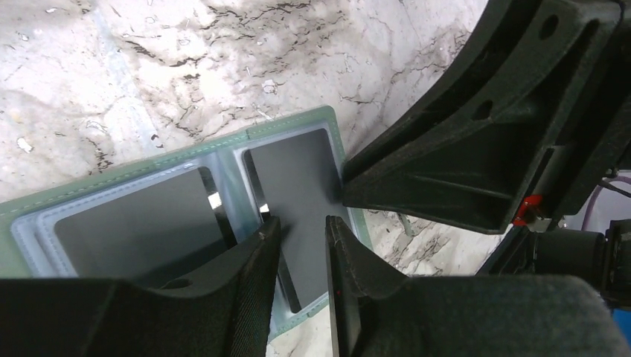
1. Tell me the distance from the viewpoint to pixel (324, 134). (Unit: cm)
Pixel (324, 134) sits about 19 cm away.
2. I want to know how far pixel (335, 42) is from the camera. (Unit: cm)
It's 19 cm away.
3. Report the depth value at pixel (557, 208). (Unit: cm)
That's 14 cm.
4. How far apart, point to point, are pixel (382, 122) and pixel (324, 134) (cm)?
It's about 5 cm.
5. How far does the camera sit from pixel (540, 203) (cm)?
Looks like 15 cm.
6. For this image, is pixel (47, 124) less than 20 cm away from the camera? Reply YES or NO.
YES
